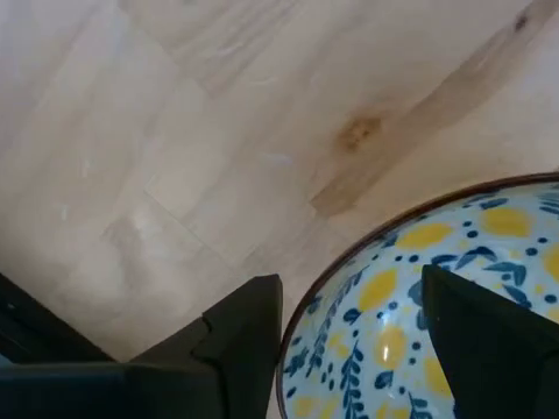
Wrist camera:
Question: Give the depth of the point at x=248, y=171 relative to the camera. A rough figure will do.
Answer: roughly 135 mm

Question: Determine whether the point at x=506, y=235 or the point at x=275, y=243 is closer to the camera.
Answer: the point at x=506, y=235

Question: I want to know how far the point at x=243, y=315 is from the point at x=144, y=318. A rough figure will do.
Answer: roughly 112 mm

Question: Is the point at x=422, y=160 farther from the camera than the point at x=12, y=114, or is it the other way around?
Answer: the point at x=12, y=114

